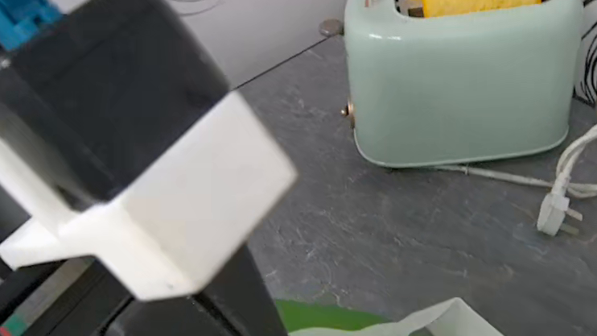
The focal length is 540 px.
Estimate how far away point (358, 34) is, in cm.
50.7
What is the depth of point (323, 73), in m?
0.748
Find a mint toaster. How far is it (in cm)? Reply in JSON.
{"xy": [459, 83], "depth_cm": 51.0}
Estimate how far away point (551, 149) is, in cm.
56.4
